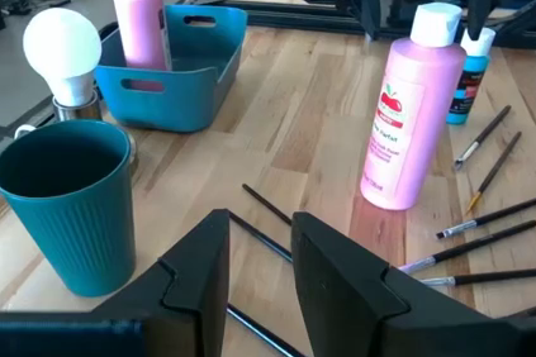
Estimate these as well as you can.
Turning the photo upside down by spinning it 180 degrees, on which side would the dark teal cup appear, left or right?
Answer: right
Scanning the picture left to right like English text, which would you reach first, the dark teal cup or the pink paint bottle seen at (427, 58)?
Answer: the dark teal cup
After exchanging the two side halves of this picture, would the right half contain the white light bulb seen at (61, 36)?
Answer: yes
In standard pixel coordinates, does the white light bulb have a larger x-coordinate than the pink paint bottle seen at (427, 58)?
Answer: no
